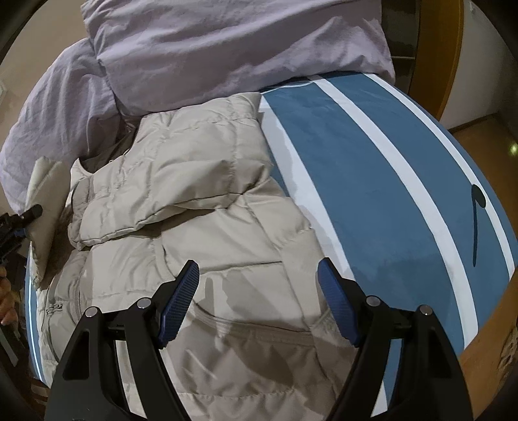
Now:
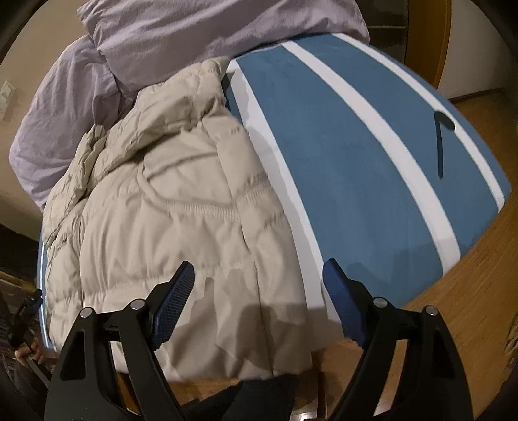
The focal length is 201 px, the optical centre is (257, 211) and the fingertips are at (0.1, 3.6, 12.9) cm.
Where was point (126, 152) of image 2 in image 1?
[138, 225]
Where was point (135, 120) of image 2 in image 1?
[145, 173]
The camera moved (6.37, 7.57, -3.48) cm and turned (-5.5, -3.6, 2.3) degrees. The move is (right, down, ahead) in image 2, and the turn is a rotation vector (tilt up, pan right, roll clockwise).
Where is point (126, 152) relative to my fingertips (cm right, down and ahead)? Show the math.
In image 1: (138, 225)
Lens distortion: too large to triangulate
Depth by eye ≈ 20.6 cm
Right of the camera ≈ -16.6 cm
Down from the camera ≈ -7.4 cm
Offset = (right, down, depth) - fingertips = (-16.6, -7.4, 20.6) - (0.1, 3.6, 12.9) = (-16.7, -11.0, 7.7) cm
Would closing now pinch that exact spot? no
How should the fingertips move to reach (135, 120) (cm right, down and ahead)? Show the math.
In image 1: (145, 173)
Lens distortion: too large to triangulate
Depth by eye ≈ 22.1 cm
Right of the camera ≈ -17.1 cm
Down from the camera ≈ -12.7 cm
Offset = (right, down, depth) - fingertips = (-17.1, -12.7, 22.1) - (0.1, 3.6, 12.9) = (-17.2, -16.3, 9.2) cm
Would closing now pinch that exact spot? no
